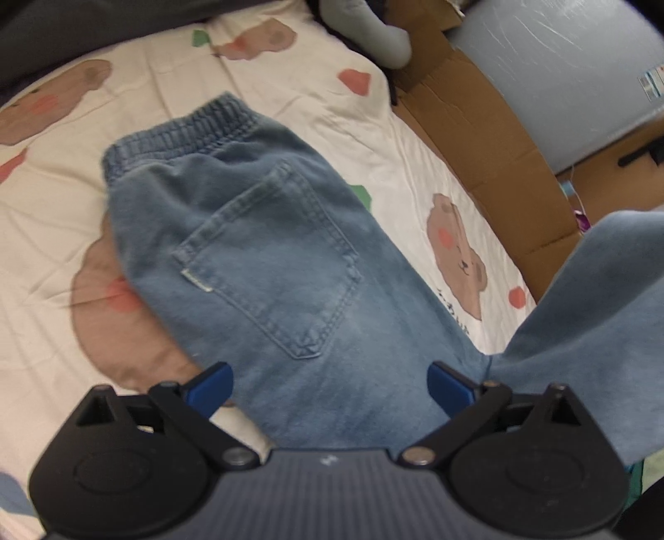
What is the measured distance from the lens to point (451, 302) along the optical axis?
0.465 metres

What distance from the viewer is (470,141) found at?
62.8cm

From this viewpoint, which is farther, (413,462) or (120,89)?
(120,89)

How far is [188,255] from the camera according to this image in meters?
0.235

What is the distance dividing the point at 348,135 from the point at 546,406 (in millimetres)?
470

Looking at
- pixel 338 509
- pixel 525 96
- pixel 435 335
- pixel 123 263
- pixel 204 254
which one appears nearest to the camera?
pixel 338 509

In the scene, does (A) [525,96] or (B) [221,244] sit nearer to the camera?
(B) [221,244]

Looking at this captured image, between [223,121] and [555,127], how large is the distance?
0.727m

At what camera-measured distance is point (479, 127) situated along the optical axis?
59.3cm

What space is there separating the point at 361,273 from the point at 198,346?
202 mm

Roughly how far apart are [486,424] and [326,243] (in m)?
0.280

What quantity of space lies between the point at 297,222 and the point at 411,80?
607 mm

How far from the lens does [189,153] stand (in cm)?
23.5

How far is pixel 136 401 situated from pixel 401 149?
56.5cm

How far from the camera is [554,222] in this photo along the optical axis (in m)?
0.572

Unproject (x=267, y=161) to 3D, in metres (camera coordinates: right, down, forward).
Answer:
(-0.060, -0.126, 0.281)

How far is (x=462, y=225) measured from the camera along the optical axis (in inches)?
22.14

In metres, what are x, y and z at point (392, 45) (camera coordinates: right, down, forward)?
(0.132, -0.496, 0.471)

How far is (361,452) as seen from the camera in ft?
0.202

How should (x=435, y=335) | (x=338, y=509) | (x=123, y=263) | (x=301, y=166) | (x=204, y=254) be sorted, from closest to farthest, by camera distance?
(x=338, y=509), (x=123, y=263), (x=204, y=254), (x=301, y=166), (x=435, y=335)

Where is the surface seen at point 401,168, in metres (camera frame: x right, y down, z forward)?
(0.129, -0.212, 0.501)

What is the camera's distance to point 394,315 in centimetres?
36.9

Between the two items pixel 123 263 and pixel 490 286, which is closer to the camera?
pixel 123 263
